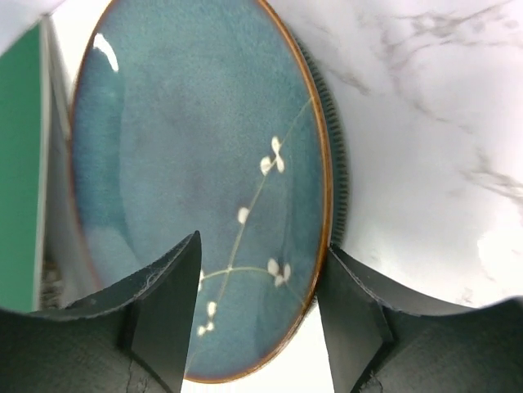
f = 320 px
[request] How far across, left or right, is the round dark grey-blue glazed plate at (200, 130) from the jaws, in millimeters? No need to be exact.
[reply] 32 mm to the left.
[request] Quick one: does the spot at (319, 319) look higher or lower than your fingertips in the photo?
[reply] Lower.
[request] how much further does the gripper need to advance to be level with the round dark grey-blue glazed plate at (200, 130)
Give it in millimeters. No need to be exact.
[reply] About 70 mm.
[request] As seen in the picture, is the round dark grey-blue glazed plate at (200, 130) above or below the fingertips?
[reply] Above.
